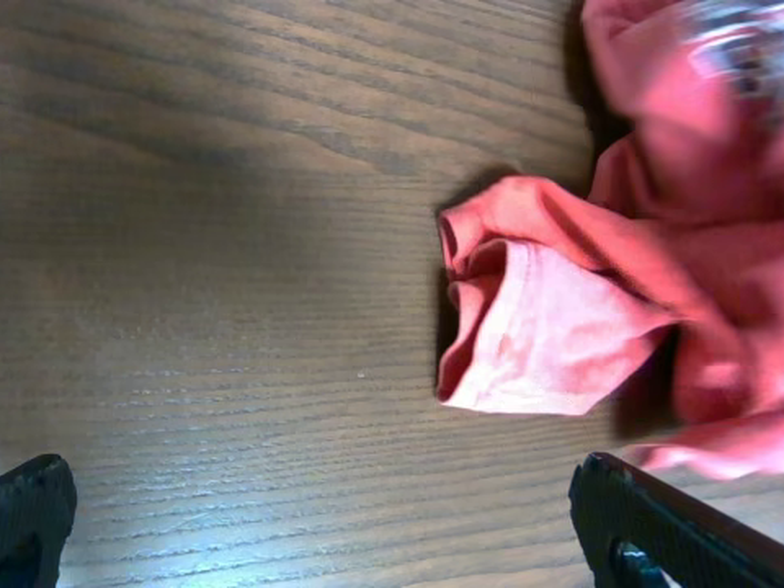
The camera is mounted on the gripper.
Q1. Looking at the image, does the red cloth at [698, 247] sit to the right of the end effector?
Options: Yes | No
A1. Yes

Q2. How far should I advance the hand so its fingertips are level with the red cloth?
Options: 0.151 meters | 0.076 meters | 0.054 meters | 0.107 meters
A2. 0.151 meters

